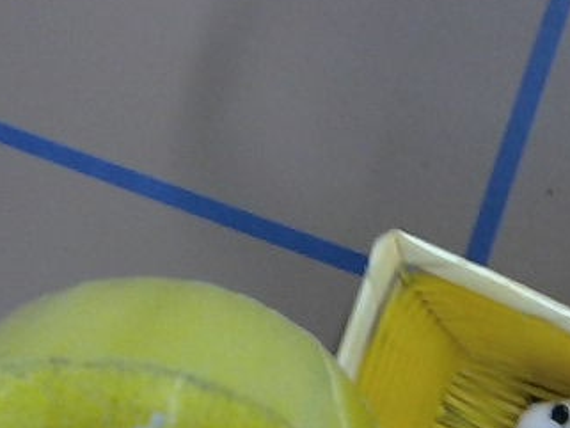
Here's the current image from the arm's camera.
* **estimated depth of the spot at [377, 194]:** 37.6 cm.
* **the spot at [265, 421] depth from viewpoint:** 11.4 cm.
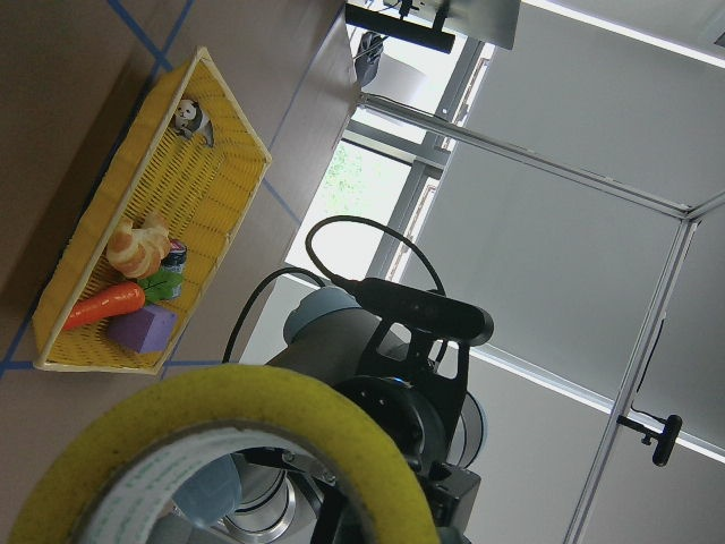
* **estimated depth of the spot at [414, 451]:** 27.1 cm.
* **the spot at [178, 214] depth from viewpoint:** 79.2 cm.
